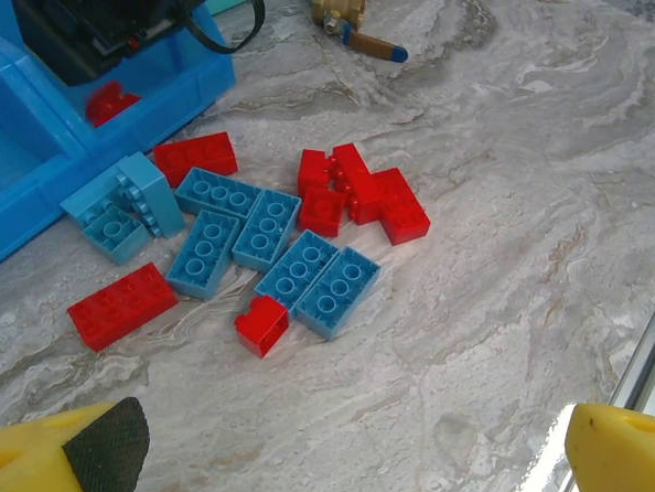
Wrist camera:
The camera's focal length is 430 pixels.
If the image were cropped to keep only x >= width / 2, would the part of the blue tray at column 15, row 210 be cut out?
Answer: Yes
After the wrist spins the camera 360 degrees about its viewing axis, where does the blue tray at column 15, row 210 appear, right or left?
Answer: Left
